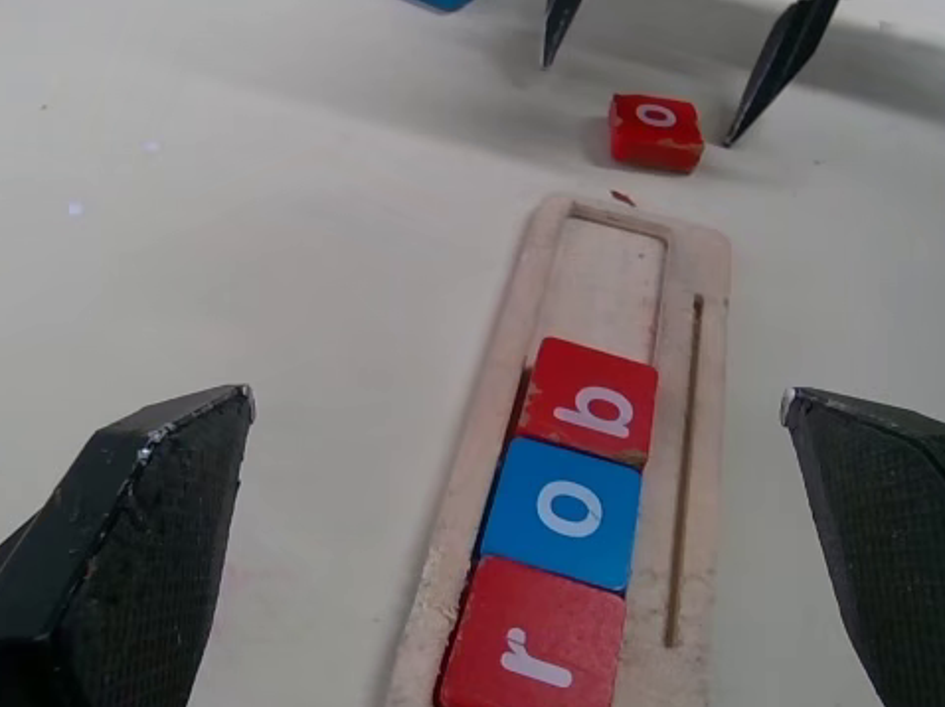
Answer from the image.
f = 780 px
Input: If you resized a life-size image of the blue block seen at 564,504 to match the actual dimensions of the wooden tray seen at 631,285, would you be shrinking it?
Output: no
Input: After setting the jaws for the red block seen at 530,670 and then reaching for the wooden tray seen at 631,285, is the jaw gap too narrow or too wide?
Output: too narrow
